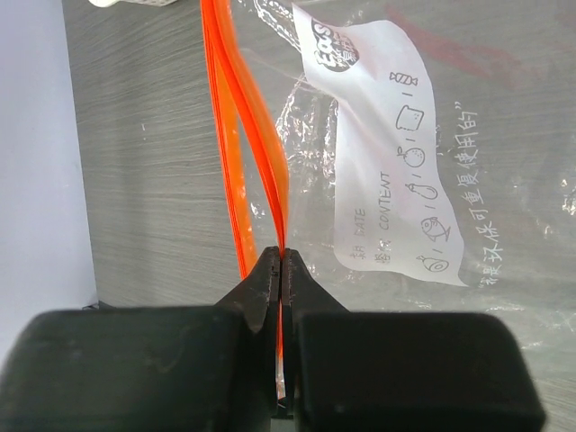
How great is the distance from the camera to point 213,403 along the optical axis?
0.035 meters

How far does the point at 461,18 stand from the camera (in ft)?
0.855

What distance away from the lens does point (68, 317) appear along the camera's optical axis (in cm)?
3.5

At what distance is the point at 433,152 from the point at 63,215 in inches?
29.55

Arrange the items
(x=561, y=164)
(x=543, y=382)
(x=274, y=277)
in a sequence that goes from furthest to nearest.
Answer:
(x=543, y=382) → (x=561, y=164) → (x=274, y=277)

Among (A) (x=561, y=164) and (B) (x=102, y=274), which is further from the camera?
(B) (x=102, y=274)

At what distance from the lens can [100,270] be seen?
2.318 ft

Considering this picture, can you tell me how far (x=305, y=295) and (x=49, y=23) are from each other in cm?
85.9

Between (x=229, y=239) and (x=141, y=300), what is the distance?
0.276 meters

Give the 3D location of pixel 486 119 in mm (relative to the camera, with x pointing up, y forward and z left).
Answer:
(71, 258, -146)

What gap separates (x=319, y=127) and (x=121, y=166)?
41.4 cm

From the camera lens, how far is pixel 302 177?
0.350 meters

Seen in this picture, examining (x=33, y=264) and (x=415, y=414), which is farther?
(x=33, y=264)

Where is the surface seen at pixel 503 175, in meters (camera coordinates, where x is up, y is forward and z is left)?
(0.030, 0.255, -0.156)

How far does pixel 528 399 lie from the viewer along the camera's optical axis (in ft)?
0.100

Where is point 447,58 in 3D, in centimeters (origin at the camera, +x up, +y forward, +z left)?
(12.0, 26.9, -12.2)

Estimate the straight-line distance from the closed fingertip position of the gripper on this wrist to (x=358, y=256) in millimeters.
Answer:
191

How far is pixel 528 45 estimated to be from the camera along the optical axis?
0.781ft

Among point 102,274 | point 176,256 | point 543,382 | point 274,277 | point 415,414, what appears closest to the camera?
point 415,414

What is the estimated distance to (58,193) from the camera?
726 millimetres

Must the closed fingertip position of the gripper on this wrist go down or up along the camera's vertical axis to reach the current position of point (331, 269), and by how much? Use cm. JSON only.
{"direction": "down", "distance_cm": 3.6}

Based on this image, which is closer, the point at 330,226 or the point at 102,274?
the point at 330,226

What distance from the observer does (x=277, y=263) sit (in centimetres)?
12.4

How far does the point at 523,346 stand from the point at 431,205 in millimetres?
125

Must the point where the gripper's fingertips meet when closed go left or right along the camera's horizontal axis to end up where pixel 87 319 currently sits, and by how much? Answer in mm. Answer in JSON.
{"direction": "left", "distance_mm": 17}

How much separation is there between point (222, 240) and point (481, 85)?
13.02 inches

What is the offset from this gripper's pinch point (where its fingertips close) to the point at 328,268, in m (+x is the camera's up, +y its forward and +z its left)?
(-0.035, 0.205, -0.042)
